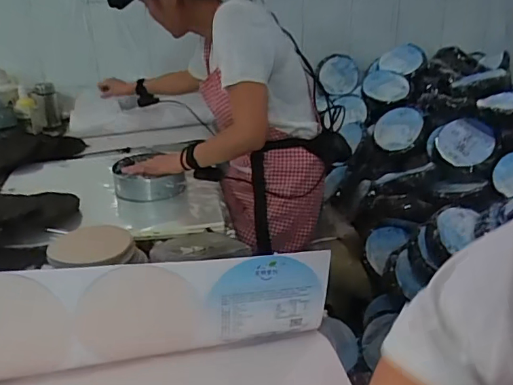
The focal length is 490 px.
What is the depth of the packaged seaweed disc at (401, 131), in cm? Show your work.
Edges: (373, 129), (422, 129)
Physical span ≈ 14.2 cm
Span in the image = 422 - 373 = 49 px
Depth = focal length · physical span / span in the image = 490 · 14.2 / 49 = 142.0 cm
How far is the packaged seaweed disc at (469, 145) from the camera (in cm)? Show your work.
Edges: (434, 142), (495, 142)
Physical span ≈ 15.5 cm
Span in the image = 495 - 434 = 61 px
Depth = focal length · physical span / span in the image = 490 · 15.5 / 61 = 124.5 cm
